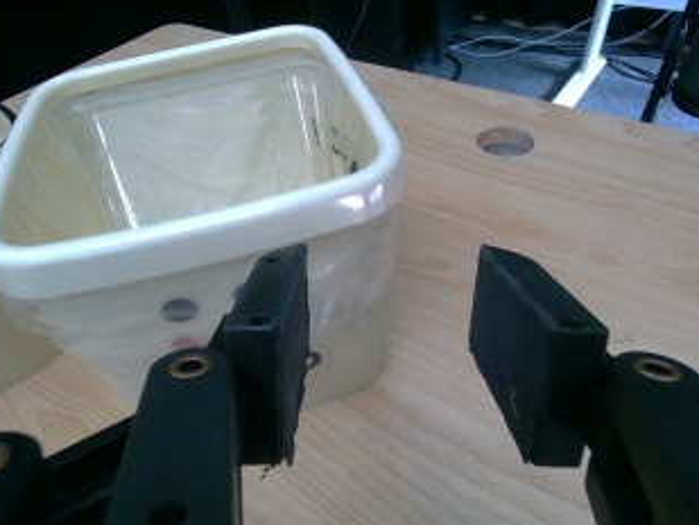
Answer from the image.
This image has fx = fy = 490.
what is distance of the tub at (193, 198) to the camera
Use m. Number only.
0.322
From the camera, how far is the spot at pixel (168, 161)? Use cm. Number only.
30.2
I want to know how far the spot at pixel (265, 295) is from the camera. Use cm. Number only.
7.9
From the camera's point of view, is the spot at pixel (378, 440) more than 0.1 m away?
Yep
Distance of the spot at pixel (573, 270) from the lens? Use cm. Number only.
32.8
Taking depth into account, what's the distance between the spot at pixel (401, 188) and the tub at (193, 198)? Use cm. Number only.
18.6
